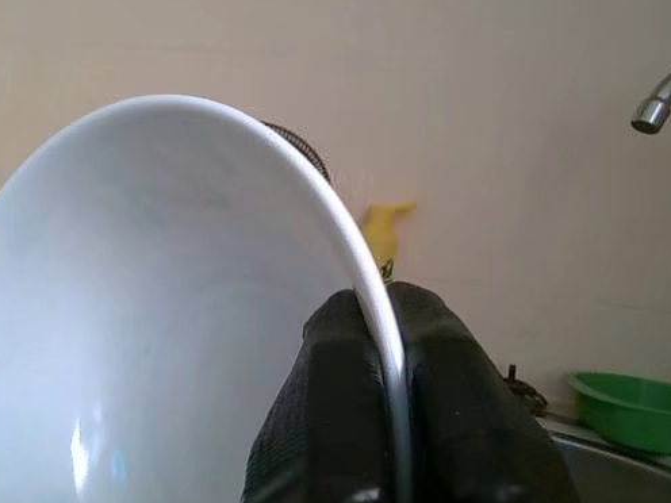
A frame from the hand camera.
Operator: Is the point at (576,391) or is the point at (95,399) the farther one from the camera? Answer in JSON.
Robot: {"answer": "point at (576,391)"}
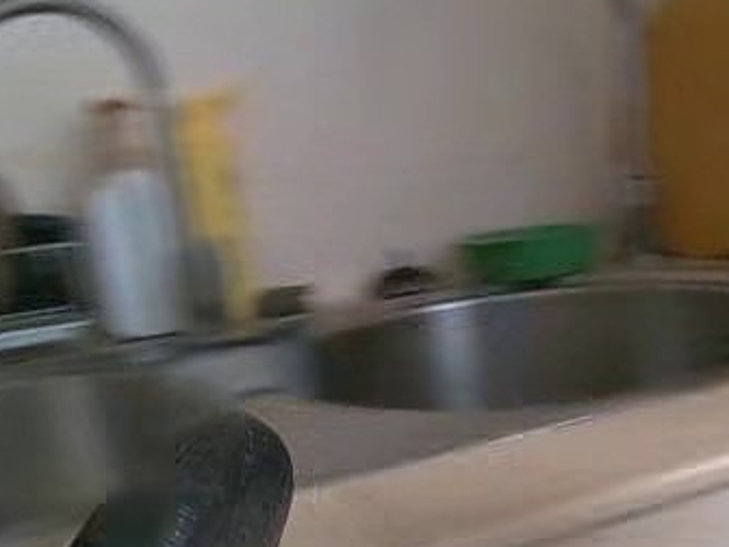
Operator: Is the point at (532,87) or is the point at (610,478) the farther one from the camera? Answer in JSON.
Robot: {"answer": "point at (532,87)"}
